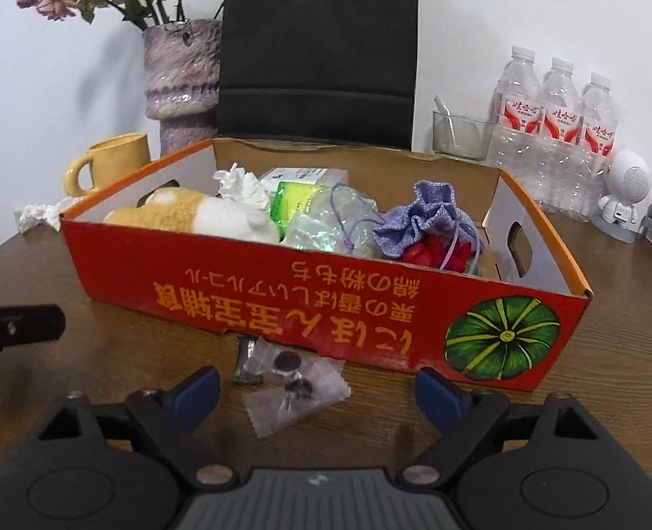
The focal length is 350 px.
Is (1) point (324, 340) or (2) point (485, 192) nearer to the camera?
(1) point (324, 340)

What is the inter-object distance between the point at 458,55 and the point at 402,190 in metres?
0.26

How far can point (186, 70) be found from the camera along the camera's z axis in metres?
0.41

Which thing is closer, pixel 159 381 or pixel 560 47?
pixel 159 381

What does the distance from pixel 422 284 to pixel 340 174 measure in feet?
0.71

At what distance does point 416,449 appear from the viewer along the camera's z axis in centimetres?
14.5

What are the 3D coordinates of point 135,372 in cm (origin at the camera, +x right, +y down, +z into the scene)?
(-11.1, 6.1, 17.7)

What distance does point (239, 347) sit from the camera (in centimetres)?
19.0

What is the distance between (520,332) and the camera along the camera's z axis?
0.491 ft

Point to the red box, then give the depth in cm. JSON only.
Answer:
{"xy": [319, 307], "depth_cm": 17.1}

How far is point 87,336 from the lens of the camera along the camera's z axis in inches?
7.76

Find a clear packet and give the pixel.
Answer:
(295, 387)

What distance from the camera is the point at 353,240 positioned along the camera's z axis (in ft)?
0.72

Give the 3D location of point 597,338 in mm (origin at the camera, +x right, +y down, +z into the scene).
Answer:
(213, 53, 210)

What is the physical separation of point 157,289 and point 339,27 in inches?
13.69

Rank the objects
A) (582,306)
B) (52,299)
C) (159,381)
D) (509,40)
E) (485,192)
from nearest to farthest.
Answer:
(582,306)
(159,381)
(52,299)
(485,192)
(509,40)

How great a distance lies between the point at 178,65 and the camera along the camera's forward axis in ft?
1.31

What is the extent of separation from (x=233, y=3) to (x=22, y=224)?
399 mm

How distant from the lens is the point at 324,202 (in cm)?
22.1
